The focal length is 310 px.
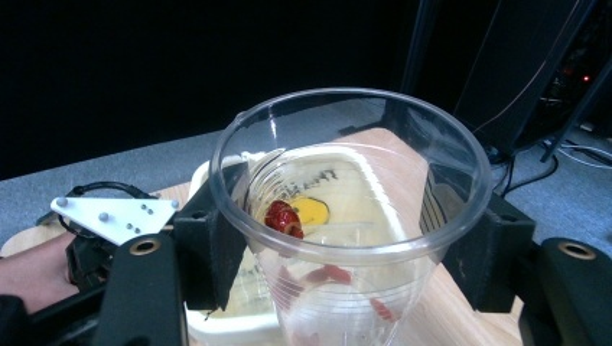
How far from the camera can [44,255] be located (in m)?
0.291

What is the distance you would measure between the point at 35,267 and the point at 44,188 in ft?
4.382

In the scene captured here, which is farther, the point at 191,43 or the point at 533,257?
the point at 191,43

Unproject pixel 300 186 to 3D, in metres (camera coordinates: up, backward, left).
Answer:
(-0.006, -0.143, 0.002)

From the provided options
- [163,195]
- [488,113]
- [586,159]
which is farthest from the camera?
[586,159]

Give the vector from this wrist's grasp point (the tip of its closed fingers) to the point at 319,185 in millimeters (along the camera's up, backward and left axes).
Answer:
(3, -35, 2)

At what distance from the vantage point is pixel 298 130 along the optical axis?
0.412 ft

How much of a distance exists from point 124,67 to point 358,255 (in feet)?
4.114

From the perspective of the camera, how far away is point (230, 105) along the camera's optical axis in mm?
1342

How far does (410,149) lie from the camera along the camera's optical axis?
117mm

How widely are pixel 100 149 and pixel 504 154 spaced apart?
5.799 ft

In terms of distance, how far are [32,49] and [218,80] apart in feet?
1.864

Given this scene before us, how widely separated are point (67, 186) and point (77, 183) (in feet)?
0.130

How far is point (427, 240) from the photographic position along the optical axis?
0.210 feet

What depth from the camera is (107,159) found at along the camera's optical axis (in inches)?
56.00

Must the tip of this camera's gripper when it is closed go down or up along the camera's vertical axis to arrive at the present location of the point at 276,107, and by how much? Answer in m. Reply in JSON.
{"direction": "up", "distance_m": 0.032}

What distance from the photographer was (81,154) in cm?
122.4

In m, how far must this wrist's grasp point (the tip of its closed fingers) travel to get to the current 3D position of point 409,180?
0.035

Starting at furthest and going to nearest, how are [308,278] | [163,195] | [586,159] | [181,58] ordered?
[586,159], [181,58], [163,195], [308,278]

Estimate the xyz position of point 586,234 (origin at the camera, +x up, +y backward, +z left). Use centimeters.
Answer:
(-22.9, -117.0, -106.1)

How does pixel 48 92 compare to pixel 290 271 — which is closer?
pixel 290 271

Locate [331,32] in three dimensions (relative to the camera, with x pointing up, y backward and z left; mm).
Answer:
(590, -1303, -111)

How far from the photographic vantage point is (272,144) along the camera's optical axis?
0.119 m

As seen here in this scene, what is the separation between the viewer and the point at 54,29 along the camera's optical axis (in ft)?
3.051

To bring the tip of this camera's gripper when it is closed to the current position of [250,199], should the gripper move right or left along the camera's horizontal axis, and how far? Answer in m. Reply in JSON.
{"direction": "left", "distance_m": 0.028}

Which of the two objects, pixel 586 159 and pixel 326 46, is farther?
pixel 586 159

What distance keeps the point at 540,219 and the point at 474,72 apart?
25.55 inches
